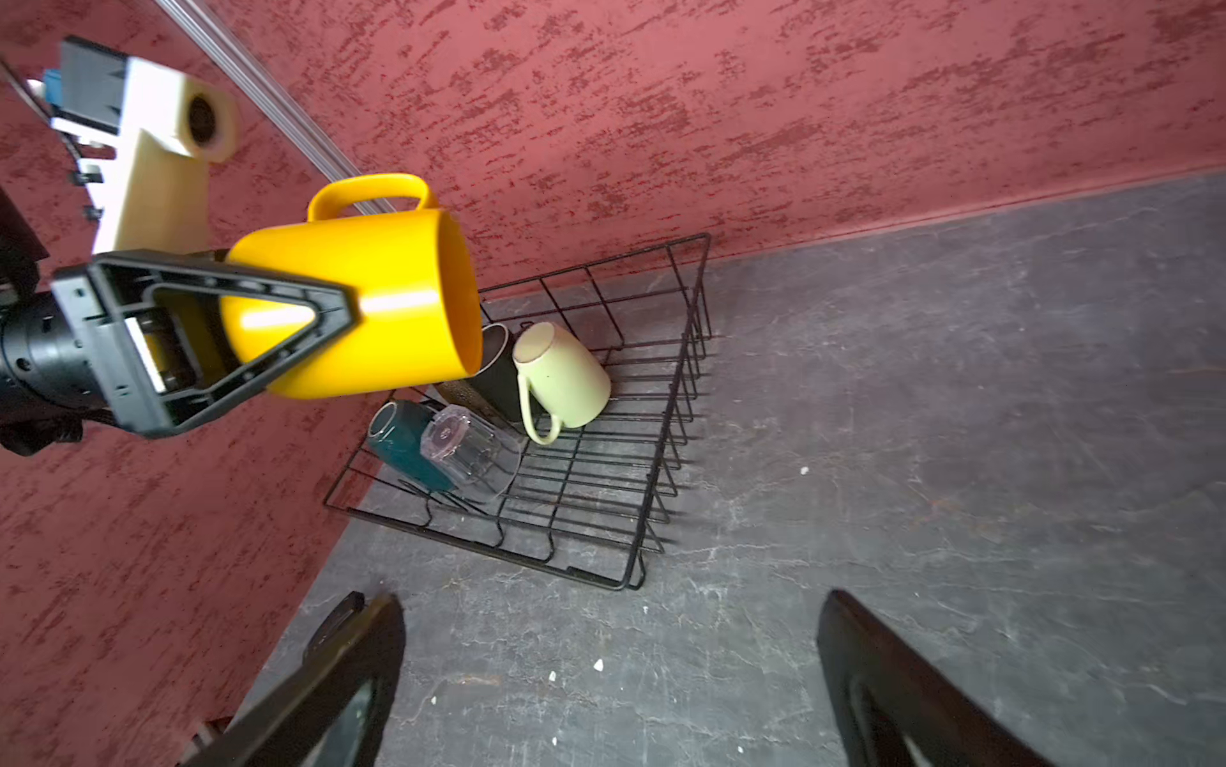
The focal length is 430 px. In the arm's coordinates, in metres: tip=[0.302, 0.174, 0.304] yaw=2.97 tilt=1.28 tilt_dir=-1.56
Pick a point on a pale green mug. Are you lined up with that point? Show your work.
Pale green mug: at (564, 379)
Going straight down, the gripper lands at: (834, 755)
Error right in the image ≈ -0.163 m
Error up in the image ≈ 0.295 m
Image right, in the arm's axes = (cos(yaw), sin(yaw)) = (cos(2.97), sin(2.97)) = (-0.985, 0.171)
Image up, in the arm's axes = (-sin(yaw), cos(yaw)) = (-0.171, -0.985)
Move = error right * image right + error up * image up = -0.163 * (-0.985, 0.171) + 0.295 * (-0.171, -0.985) = (0.110, -0.318) m
New position = tip + move = (0.302, 0.174) + (0.110, -0.318) = (0.412, -0.144) m
Length of the move = sqrt(0.110^2 + (-0.318)^2) = 0.336 m
Lined up (within 0.02 m)? 0.336 >= 0.02, so no
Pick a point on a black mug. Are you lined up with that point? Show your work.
Black mug: at (496, 379)
Going straight down, the gripper lands at: (834, 755)
Error right in the image ≈ -0.251 m
Error up in the image ≈ 0.322 m
Image right, in the arm's axes = (cos(yaw), sin(yaw)) = (cos(2.97), sin(2.97)) = (-0.985, 0.171)
Image up, in the arm's axes = (-sin(yaw), cos(yaw)) = (-0.171, -0.985)
Move = error right * image right + error up * image up = -0.251 * (-0.985, 0.171) + 0.322 * (-0.171, -0.985) = (0.192, -0.360) m
New position = tip + move = (0.302, 0.174) + (0.192, -0.360) = (0.494, -0.186) m
Length of the move = sqrt(0.192^2 + (-0.360)^2) = 0.408 m
Lined up (within 0.02 m)? 0.408 >= 0.02, so no
